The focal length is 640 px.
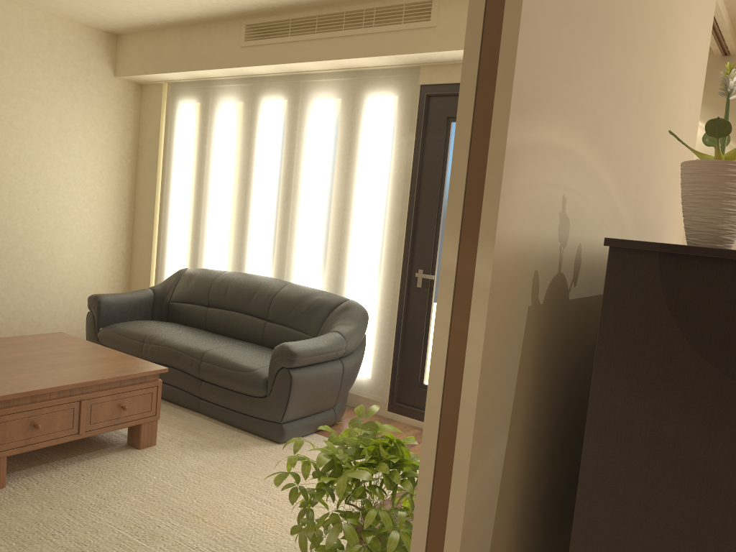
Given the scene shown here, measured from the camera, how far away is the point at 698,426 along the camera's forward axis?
1.23 metres

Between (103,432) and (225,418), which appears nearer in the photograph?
(103,432)

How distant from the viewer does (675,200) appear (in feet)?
8.43

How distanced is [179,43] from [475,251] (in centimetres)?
521

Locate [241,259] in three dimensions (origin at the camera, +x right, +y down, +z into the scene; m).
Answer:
(-1.13, -0.15, 5.66)

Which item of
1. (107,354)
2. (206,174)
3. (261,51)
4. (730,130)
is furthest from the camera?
(206,174)

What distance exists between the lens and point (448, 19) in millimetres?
4113

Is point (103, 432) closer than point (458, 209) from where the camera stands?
No

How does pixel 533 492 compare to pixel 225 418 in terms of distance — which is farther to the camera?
pixel 225 418

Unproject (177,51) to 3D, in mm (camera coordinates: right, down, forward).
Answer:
(-1697, -1998, 5669)

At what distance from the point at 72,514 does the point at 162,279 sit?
360cm

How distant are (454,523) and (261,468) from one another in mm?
2582

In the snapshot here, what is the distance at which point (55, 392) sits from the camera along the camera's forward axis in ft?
10.8

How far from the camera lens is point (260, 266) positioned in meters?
5.52

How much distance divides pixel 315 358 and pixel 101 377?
50.4 inches

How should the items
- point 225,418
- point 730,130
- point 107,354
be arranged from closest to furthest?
point 730,130 < point 107,354 < point 225,418

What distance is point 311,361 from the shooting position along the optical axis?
4095 mm

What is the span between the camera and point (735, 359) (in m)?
1.19

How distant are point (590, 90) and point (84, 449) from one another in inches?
133

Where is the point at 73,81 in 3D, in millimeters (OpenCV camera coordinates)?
(-2721, -1797, 5892)

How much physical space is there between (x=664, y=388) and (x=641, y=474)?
0.18 metres

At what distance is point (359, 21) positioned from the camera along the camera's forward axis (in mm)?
4779

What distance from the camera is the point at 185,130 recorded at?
606 centimetres
